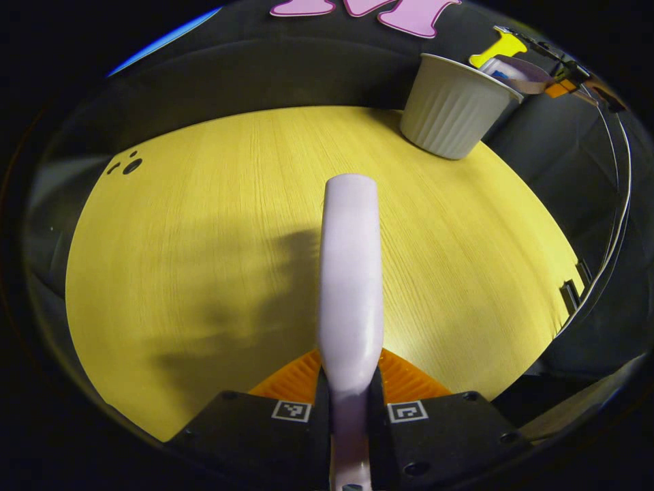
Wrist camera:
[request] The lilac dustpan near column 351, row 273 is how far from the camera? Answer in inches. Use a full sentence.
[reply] Relative to the camera, the lilac dustpan near column 351, row 273 sits at a depth of 4.4in.
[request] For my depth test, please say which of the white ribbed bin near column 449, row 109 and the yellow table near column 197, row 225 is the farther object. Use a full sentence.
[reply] Ranking the white ribbed bin near column 449, row 109 and the yellow table near column 197, row 225 by depth, the farther comes out as the white ribbed bin.
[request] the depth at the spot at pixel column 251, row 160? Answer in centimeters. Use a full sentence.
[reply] Seen from the camera, the spot at pixel column 251, row 160 lies at a depth of 30.2cm.
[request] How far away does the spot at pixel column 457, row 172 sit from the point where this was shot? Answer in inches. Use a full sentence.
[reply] Measured from the camera, the spot at pixel column 457, row 172 is 13.6in away.
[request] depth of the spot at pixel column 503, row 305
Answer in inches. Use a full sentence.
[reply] The camera sees the spot at pixel column 503, row 305 at a depth of 8.4in.
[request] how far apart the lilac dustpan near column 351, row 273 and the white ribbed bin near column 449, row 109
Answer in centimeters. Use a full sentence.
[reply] Measured point to point, the lilac dustpan near column 351, row 273 and the white ribbed bin near column 449, row 109 are 40.0cm apart.
